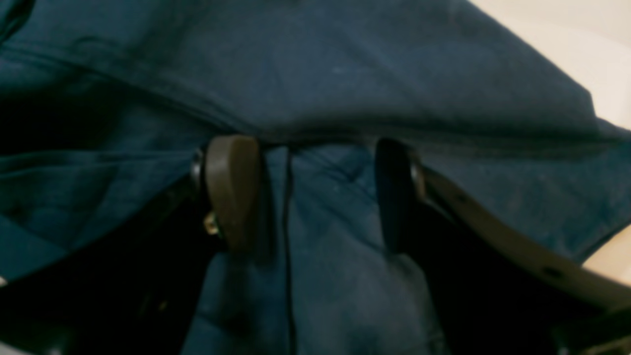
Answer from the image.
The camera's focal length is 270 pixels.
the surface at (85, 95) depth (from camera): 9 centimetres.
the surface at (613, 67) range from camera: 14 centimetres.
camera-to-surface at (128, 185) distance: 10 centimetres.
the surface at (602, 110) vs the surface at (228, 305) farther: The surface at (602, 110).
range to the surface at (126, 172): 10 centimetres.
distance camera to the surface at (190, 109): 10 centimetres.
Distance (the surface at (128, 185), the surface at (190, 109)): 4 centimetres.
